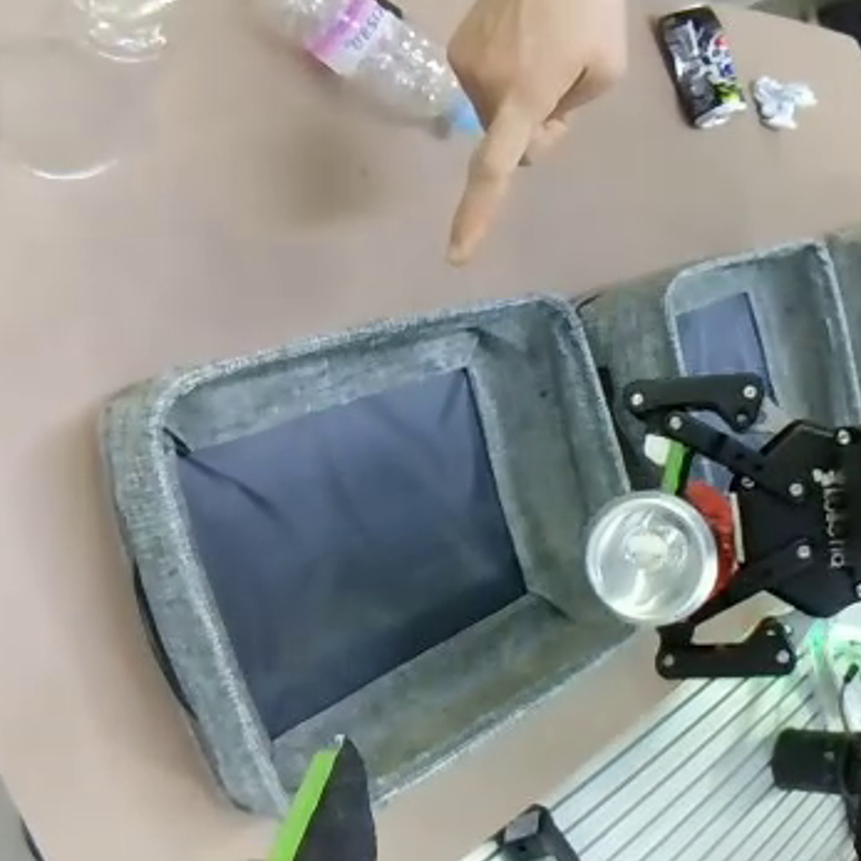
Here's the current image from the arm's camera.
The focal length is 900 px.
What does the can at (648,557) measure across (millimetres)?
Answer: 49 millimetres
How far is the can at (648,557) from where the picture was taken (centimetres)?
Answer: 32.9 centimetres
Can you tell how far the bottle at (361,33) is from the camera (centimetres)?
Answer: 46.7 centimetres
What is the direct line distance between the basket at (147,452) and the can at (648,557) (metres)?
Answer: 0.207 metres
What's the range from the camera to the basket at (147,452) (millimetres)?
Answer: 342 millimetres
